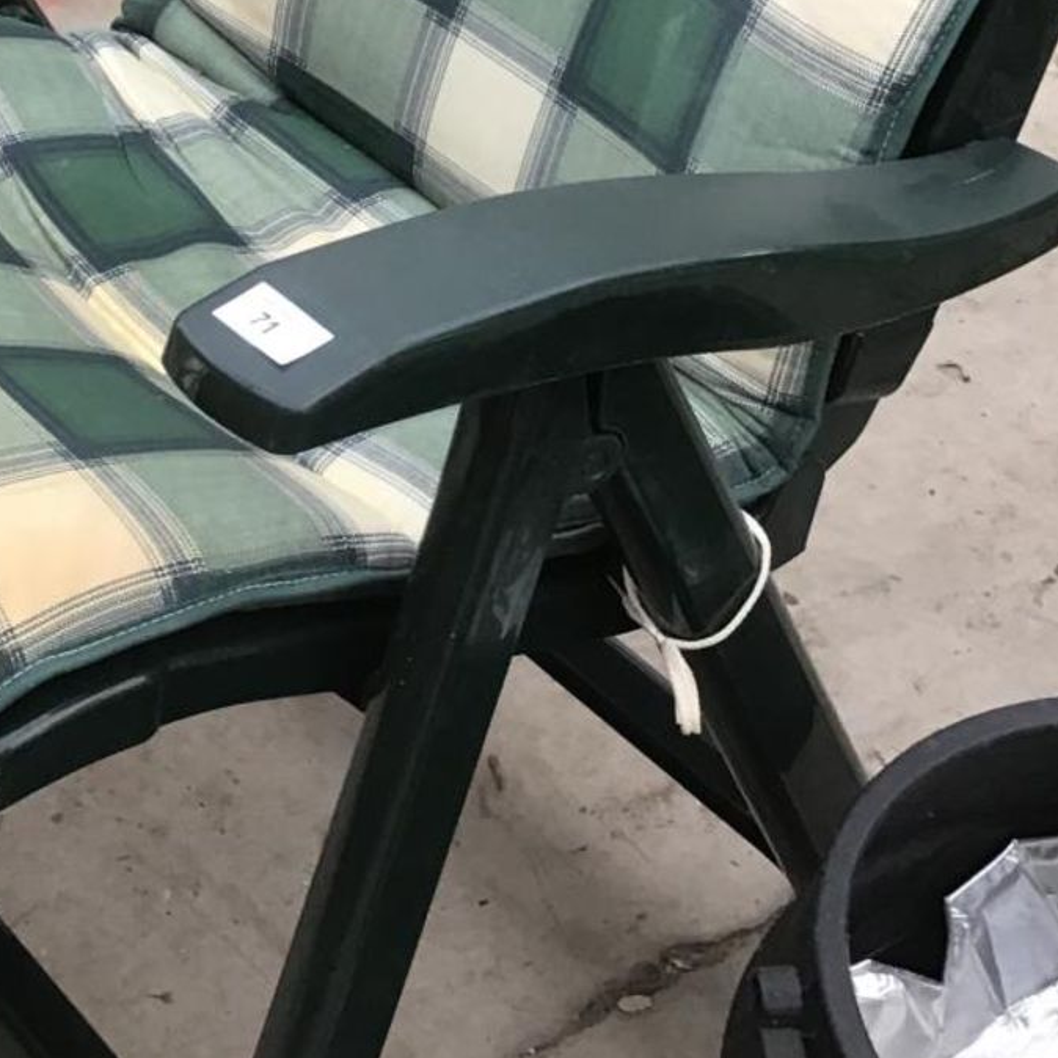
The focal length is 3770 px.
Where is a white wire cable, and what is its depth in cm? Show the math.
Position in the image: (716, 639)
Edges: (674, 715), (763, 525)
Size in the image = √((763 - 674)² + (715 - 525)²) = 210 px
True size ≈ 8.8 cm
Distance = focal length · true size / size in the image = 3770 · 8.8 / 210 = 158.0 cm
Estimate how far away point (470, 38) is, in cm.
171.4
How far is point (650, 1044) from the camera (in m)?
1.769
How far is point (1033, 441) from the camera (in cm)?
209.2
